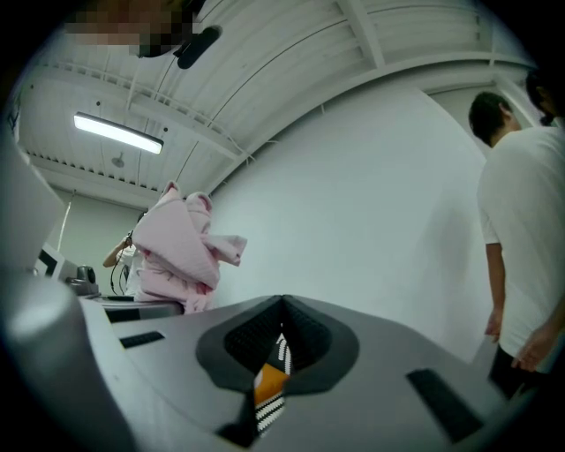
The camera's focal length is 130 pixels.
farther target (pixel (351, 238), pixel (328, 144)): pixel (328, 144)
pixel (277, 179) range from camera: 127.6cm
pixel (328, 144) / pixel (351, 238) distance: 81.1cm
